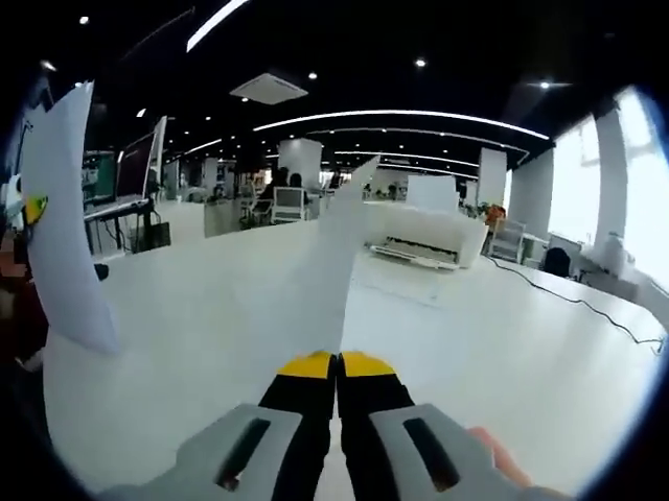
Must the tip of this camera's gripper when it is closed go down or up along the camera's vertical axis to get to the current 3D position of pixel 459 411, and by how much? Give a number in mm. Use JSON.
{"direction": "down", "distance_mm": 102}

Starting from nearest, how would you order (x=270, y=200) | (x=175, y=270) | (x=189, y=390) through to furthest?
(x=189, y=390), (x=175, y=270), (x=270, y=200)

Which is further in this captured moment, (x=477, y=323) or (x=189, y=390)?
(x=477, y=323)

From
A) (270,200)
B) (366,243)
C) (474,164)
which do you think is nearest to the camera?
(366,243)

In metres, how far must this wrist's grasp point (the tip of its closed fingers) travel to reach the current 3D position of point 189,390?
0.172

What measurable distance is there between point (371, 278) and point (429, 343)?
228 mm

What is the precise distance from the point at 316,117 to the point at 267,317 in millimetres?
4867

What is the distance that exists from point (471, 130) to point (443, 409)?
218.52 inches

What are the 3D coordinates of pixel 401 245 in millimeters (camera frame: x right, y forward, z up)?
(219, 698, 25)

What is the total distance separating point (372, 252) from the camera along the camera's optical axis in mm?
675

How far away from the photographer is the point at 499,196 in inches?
163.72

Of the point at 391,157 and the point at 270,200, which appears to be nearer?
the point at 270,200

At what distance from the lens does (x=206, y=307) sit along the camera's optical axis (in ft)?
0.955

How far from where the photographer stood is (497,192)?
4.165 meters

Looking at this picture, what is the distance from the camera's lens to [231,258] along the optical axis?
50.9 centimetres

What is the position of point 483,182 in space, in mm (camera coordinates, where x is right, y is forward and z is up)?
(3650, 4311, 1757)

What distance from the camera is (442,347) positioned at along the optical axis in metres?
0.254

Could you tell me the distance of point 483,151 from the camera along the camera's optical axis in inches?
162.18

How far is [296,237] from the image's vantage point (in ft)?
2.537

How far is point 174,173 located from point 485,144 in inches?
261.40

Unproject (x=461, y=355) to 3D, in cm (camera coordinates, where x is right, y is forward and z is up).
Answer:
(16.8, 23.4, -13.5)

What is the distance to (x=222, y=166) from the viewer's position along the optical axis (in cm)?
470.7

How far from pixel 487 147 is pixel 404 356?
6010 millimetres

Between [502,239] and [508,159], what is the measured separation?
3.629 meters

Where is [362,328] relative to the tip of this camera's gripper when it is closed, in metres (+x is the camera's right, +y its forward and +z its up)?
(0.027, 0.166, -0.049)

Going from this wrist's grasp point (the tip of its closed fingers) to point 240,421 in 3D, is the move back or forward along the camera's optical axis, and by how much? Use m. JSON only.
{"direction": "back", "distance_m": 0.079}
